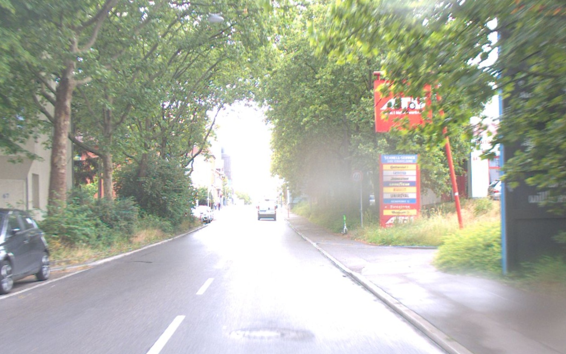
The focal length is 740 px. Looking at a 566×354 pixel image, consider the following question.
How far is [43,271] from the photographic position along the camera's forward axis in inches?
628

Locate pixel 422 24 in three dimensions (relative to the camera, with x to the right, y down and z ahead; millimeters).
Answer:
(2060, -2146, 11114)

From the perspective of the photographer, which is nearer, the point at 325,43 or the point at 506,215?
the point at 325,43

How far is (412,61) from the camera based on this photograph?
10886mm

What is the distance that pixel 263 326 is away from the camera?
9874 mm

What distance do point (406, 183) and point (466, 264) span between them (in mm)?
20502

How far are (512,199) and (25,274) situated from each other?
9.74 m

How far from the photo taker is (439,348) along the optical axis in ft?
28.1

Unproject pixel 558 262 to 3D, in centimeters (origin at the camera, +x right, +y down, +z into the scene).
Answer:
(519, 153, 1397)

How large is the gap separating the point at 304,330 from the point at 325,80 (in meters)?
33.3

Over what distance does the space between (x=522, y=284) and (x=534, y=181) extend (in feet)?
5.81

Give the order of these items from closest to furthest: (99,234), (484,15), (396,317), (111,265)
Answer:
(484,15) < (396,317) < (111,265) < (99,234)

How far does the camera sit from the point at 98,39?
27284 millimetres

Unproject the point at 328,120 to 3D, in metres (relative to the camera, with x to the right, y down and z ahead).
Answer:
(2.69, -3.22, 44.52)

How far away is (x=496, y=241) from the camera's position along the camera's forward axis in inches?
652

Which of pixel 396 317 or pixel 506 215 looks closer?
pixel 396 317

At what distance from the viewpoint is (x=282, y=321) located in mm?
10284

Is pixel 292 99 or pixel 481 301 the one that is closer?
pixel 481 301

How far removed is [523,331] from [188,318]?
4.61 meters

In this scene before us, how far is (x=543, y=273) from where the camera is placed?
13.9 meters

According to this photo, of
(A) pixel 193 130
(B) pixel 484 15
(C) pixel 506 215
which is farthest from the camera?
(A) pixel 193 130

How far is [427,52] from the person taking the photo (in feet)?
38.5

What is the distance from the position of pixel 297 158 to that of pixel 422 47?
46.7 meters
